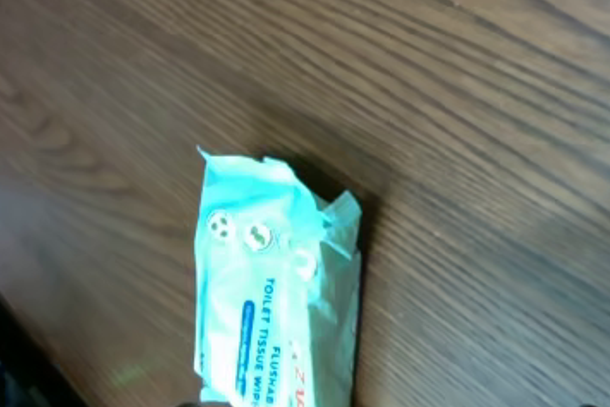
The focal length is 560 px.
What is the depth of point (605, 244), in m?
0.162
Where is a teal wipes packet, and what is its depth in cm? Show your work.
Position in the image: (277, 256)
Opposite edges: (196, 311), (354, 323)
Apparent span = √((354 - 196)² + (323 - 311)²) = 158 px
Actual span ≈ 6.4 cm
Depth = focal length · actual span / apparent span = 560 · 6.4 / 158 = 22.7 cm
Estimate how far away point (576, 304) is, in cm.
17.2
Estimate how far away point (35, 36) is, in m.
0.330
